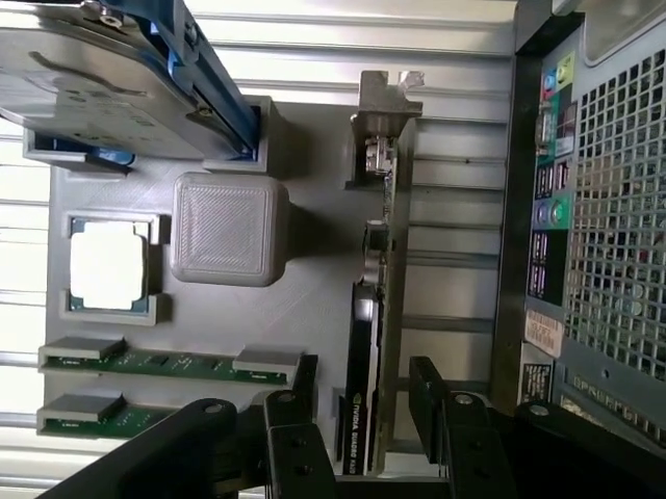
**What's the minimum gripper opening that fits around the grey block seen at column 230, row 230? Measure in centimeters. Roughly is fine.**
3 cm

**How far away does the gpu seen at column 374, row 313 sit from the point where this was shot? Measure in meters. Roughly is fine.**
0.17 m

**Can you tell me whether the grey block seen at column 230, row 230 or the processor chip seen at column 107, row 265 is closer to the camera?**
the grey block

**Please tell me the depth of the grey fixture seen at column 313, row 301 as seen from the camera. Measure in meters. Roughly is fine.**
0.25 m

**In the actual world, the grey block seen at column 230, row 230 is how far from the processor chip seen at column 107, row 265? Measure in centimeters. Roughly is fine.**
17 cm

